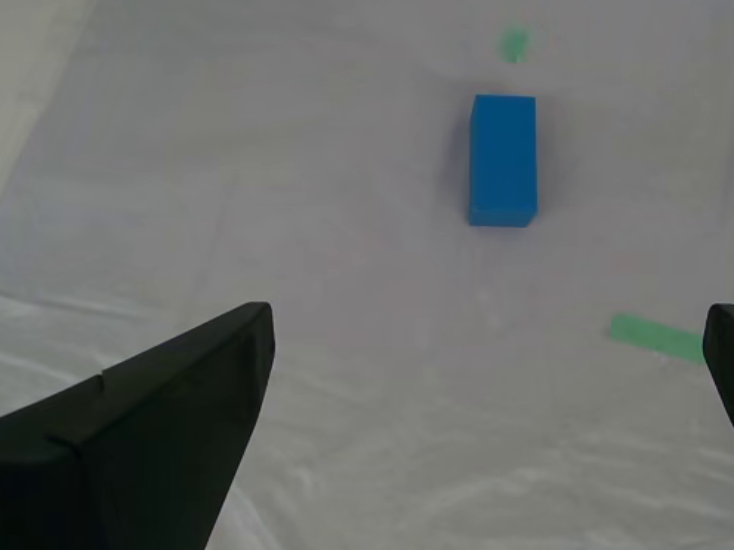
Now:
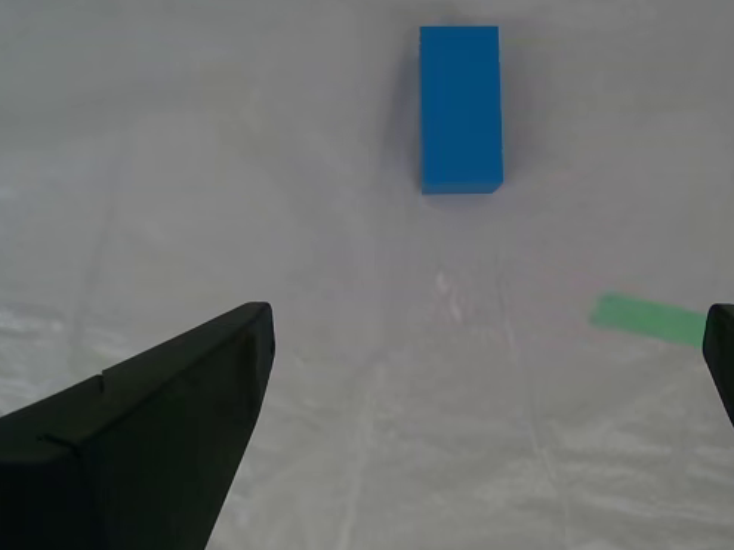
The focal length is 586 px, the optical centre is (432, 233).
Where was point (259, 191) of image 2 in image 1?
[339, 216]
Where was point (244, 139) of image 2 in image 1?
[330, 175]
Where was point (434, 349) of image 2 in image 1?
[474, 351]
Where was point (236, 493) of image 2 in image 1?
[300, 468]
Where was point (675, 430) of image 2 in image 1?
[676, 432]
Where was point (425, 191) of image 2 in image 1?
[472, 222]
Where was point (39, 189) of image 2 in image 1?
[164, 205]
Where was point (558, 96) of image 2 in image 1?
[580, 155]
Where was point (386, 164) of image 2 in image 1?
[442, 200]
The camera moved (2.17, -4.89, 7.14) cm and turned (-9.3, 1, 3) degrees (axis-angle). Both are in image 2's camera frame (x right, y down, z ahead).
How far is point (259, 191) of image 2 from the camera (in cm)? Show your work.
Match in image 1: (339, 216)
Lens distortion: small
Corrected for the turn = (339, 216) rotated by (9.3, -1, -3) degrees = (323, 125)
Shift in y = 125 - 191 = -66 px
Pixels from centre = 125 - 233 = -108 px
Depth = (focal length * move down - pixels from centre * move ahead) / shift = (586 * (-4.89) - (-108) * 7.14) / (-66) = (-2865.54 - (-771.12)) / (-66) = -2094.42 / (-66) = 31.7 cm
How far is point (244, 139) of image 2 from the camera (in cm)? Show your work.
Match in image 1: (330, 175)
Lens distortion: small
Corrected for the turn = (330, 175) rotated by (9.3, -1, -3) degrees = (311, 82)
Shift in x = 311 - 244 = 67 px
Pixels from centre = 311 - 432 = -121 px
Depth = (focal length * move right - pixels from centre * move ahead) / shift = (586 * 2.17 - (-121) * 7.14) / 67 = (1271.62 - (-863.94)) / 67 = 2135.56 / 67 = 31.9 cm
